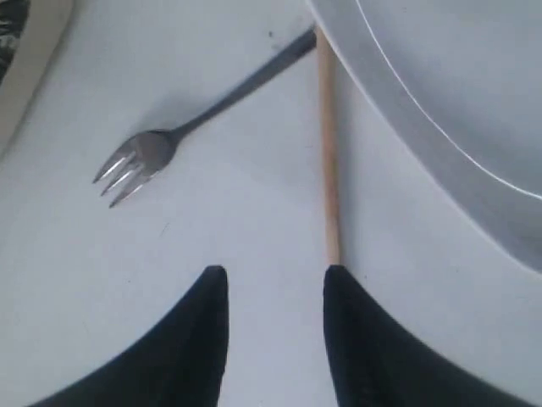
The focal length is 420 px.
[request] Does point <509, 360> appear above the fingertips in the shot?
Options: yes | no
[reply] no
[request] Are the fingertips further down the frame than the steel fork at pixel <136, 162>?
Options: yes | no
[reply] yes
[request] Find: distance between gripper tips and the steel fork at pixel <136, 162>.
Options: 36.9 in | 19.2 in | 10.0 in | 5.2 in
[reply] 5.2 in
